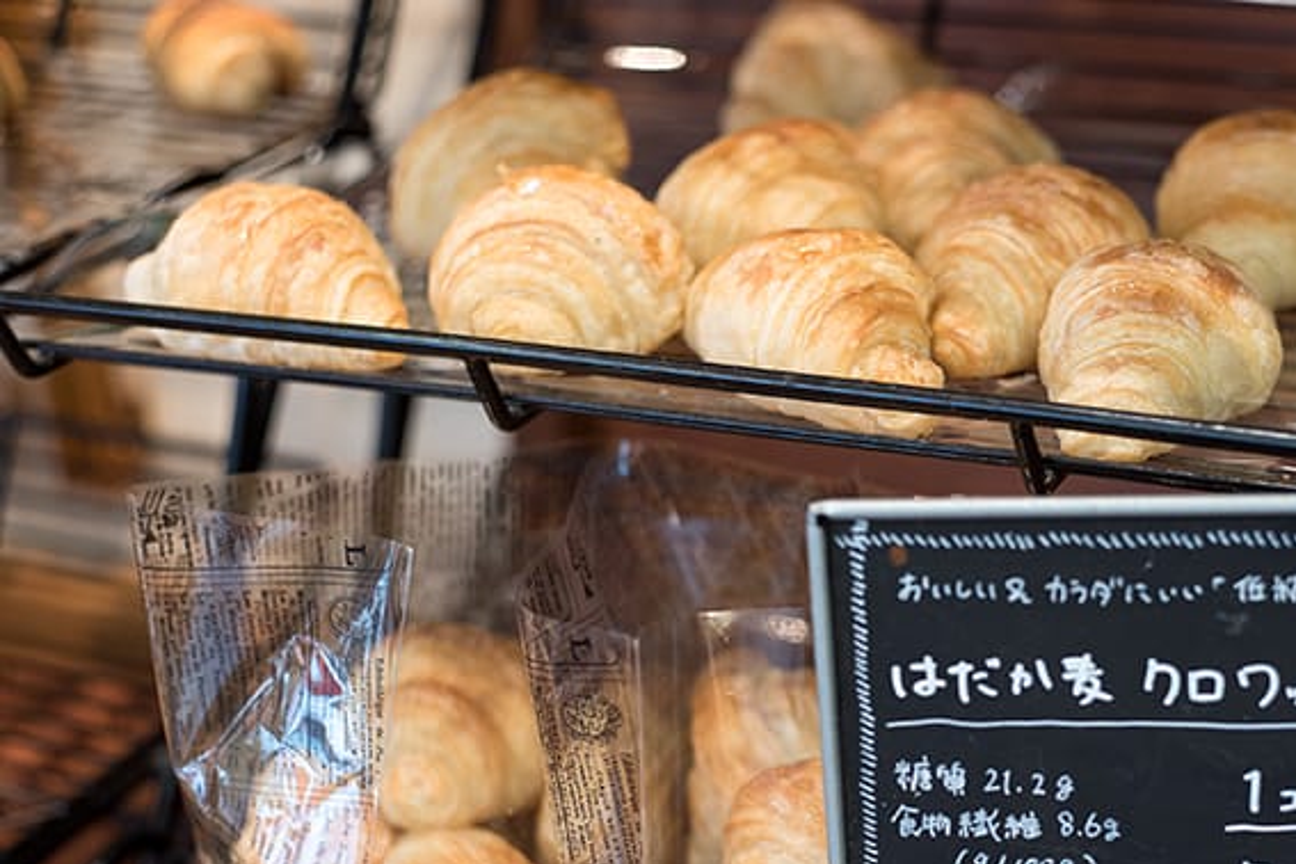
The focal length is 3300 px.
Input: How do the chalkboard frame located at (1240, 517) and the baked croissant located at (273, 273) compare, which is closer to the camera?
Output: chalkboard frame
